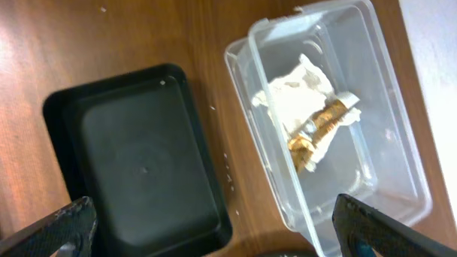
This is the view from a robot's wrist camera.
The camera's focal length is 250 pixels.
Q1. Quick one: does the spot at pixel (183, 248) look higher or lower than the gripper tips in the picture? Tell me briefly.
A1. The spot at pixel (183, 248) is lower in the picture.

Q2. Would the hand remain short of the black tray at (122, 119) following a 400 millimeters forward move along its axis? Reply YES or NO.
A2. NO

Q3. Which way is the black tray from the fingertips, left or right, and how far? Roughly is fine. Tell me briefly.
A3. From here, 139 millimeters left.

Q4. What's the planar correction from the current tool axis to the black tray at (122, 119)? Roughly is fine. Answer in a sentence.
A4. Move 139 millimeters left and 80 millimeters down.

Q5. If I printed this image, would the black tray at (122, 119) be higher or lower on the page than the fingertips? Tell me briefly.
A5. The black tray at (122, 119) is higher in the image.

